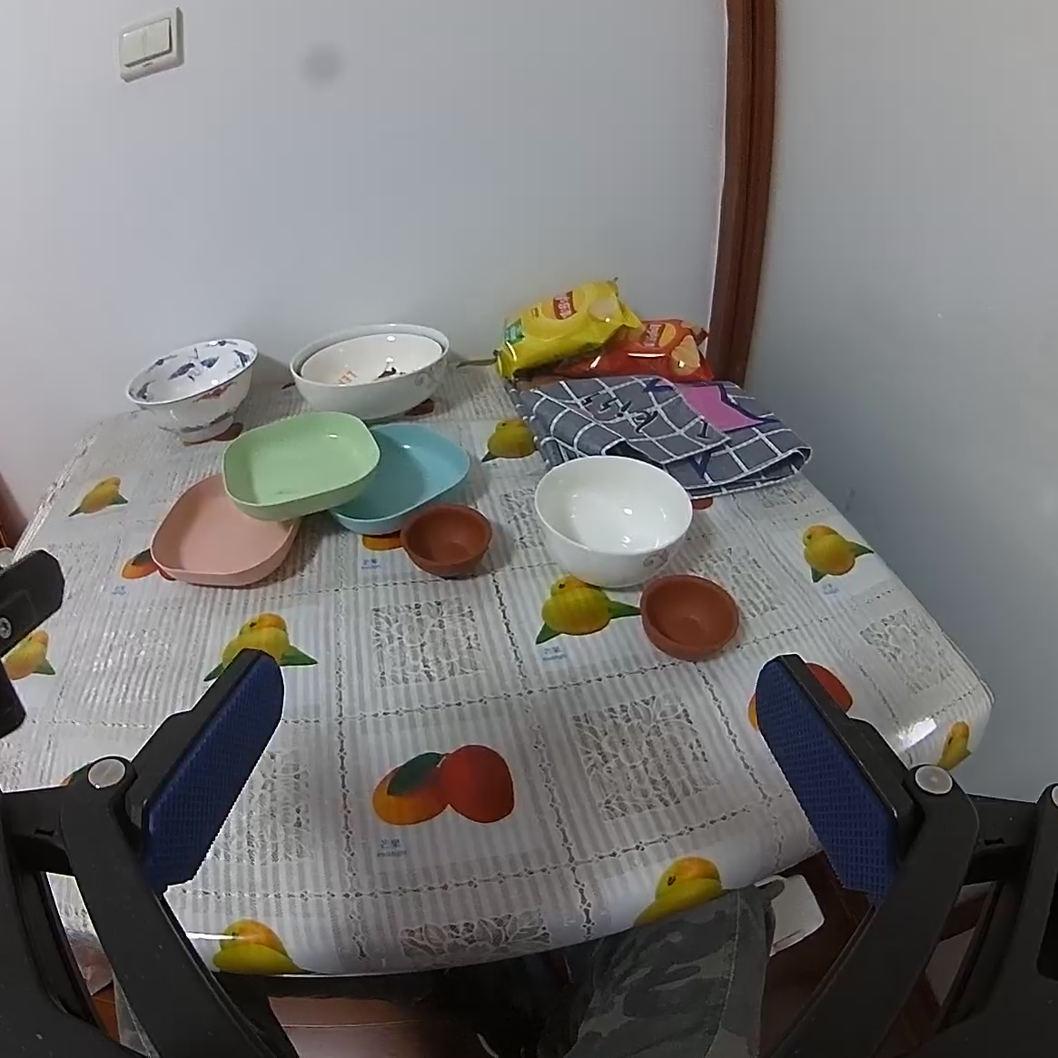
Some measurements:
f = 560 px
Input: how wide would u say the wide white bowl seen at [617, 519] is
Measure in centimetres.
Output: 11.7 cm
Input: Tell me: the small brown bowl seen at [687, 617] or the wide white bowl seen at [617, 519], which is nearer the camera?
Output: the small brown bowl
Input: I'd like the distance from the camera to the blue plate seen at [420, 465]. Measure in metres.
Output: 0.546 m
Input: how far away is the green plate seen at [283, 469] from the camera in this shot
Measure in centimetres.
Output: 49.7 cm
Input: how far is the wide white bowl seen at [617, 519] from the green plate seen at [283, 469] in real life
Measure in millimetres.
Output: 309 mm
